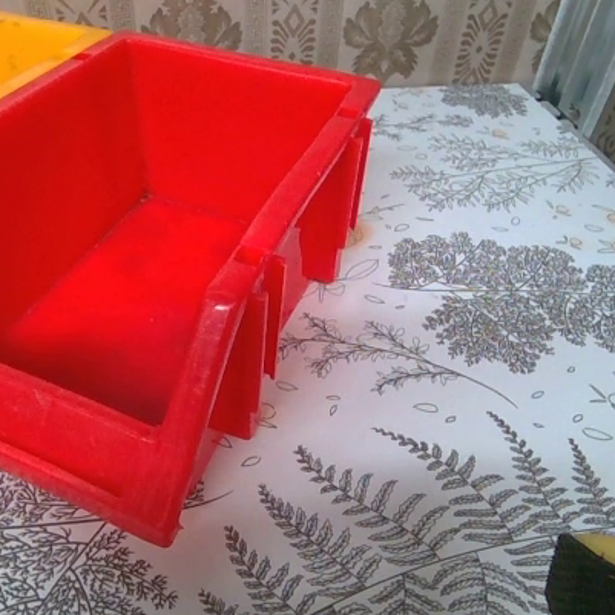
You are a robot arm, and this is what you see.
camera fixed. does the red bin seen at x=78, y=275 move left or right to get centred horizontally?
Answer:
right
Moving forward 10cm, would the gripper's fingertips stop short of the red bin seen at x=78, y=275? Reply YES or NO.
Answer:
YES
